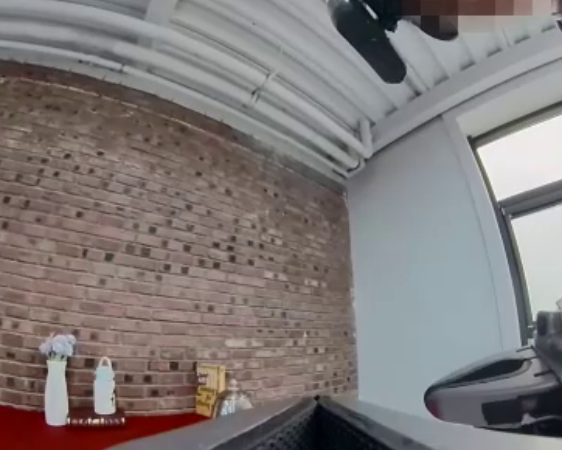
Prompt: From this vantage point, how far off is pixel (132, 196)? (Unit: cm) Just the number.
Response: 113

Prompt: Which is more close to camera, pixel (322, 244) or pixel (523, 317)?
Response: pixel (523, 317)

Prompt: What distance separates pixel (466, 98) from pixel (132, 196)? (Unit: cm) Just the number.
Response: 221

